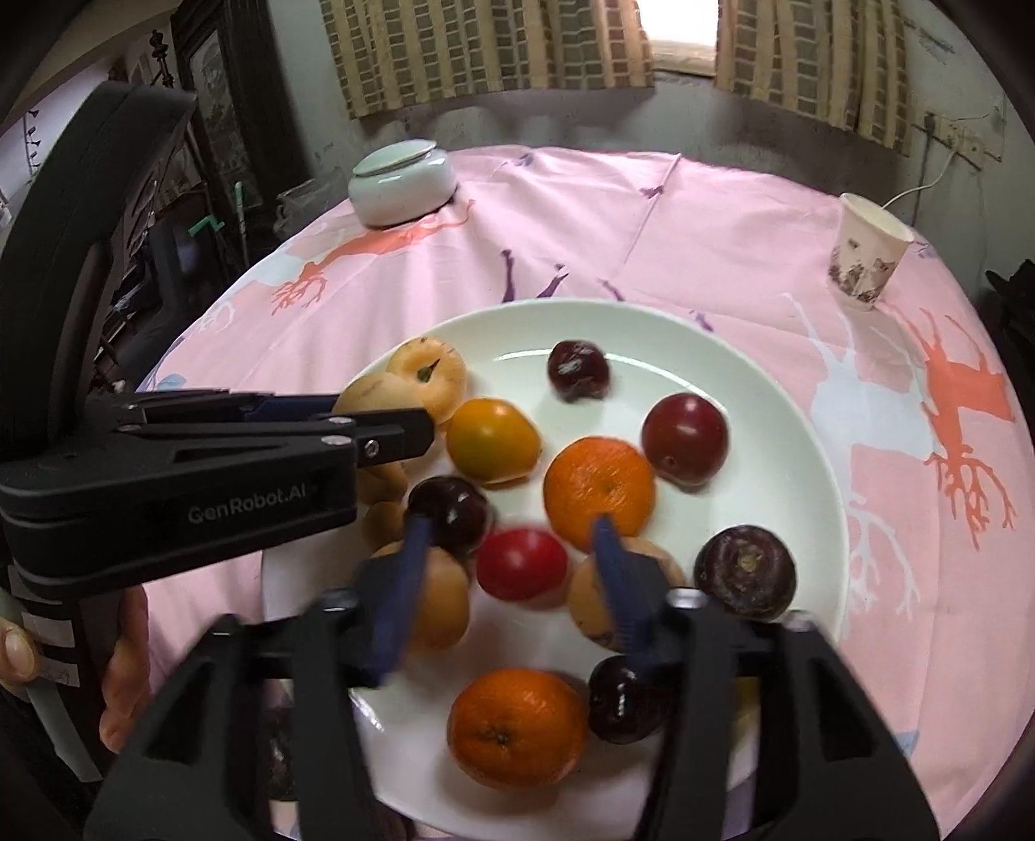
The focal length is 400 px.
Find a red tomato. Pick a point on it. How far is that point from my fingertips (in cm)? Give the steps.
Where the fingertips would meet: at (516, 532), depth: about 12.9 cm
Red tomato: at (522, 561), depth: about 13.1 cm
Forward = object depth - fingertip depth = 13.1 - 12.9 = 0.2 cm
Right of the fingertips: about 0.2 cm
Down from the fingertips: about 1.1 cm
Straight-line distance = sqrt(forward^2 + right^2 + down^2) = sqrt(0.2^2 + 0.2^2 + 1.1^2) = 1.1 cm
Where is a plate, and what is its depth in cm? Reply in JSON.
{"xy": [796, 415], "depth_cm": 14.9}
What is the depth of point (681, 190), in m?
0.367
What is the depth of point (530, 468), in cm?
17.3
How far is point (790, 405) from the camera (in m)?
0.153
